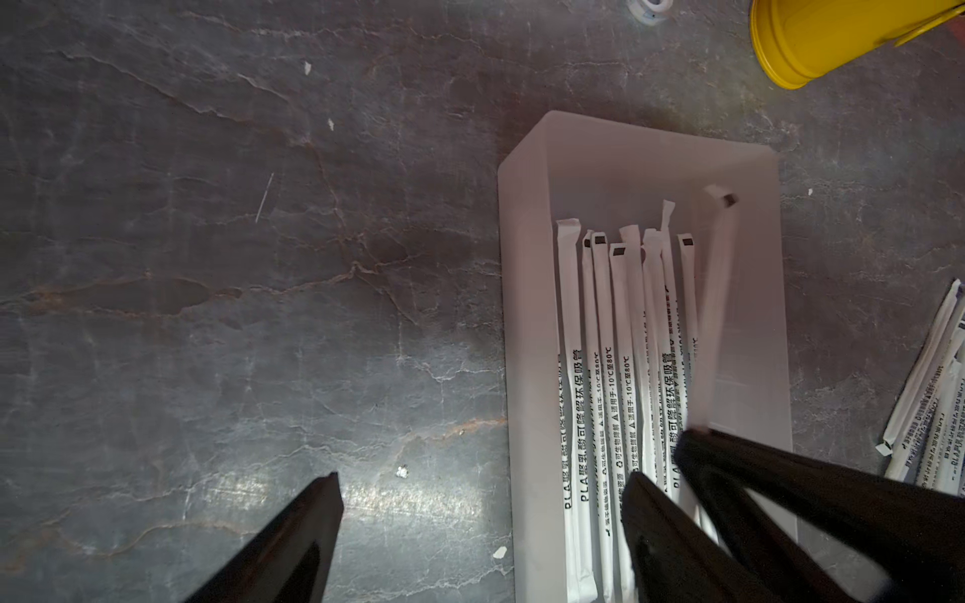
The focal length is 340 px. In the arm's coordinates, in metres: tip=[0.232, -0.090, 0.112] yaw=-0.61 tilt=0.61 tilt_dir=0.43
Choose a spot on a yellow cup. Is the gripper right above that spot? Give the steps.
Yellow cup: at (809, 36)
Going straight down, the gripper lands at: (416, 401)
Gap right in the picture ≈ 0.310 m
Gap up in the picture ≈ 0.258 m
Picture right, in the arm's axes = (cos(yaw), sin(yaw)) = (cos(-0.61), sin(-0.61)) = (0.820, -0.573)
Picture up, in the arm's axes = (-sin(yaw), cos(yaw)) = (0.573, 0.820)
Move = gap right × picture right + gap up × picture up = 0.310 × (0.820, -0.573) + 0.258 × (0.573, 0.820) = (0.402, 0.034) m
Goal = tip + move = (0.232, -0.090) + (0.402, 0.034) = (0.634, -0.056) m
Length of the move = √(0.402² + 0.034²) = 0.403 m
Lined up (within 0.02 m)? 0.403 ≥ 0.02, so no
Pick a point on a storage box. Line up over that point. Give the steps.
Storage box: at (611, 177)
Going straight down, the gripper lands at: (416, 401)
Gap right in the picture ≈ 0.133 m
Gap up in the picture ≈ 0.137 m
Picture right, in the arm's axes = (cos(yaw), sin(yaw)) = (cos(-0.61), sin(-0.61)) = (0.820, -0.573)
Picture up, in the arm's axes = (-sin(yaw), cos(yaw)) = (0.573, 0.820)
Move = gap right × picture right + gap up × picture up = 0.133 × (0.820, -0.573) + 0.137 × (0.573, 0.820) = (0.188, 0.036) m
Goal = tip + move = (0.232, -0.090) + (0.188, 0.036) = (0.420, -0.054) m
Length of the move = √(0.188² + 0.036²) = 0.191 m
Lined up before the move (within 0.02 m)? 0.191 ≥ 0.02, so no
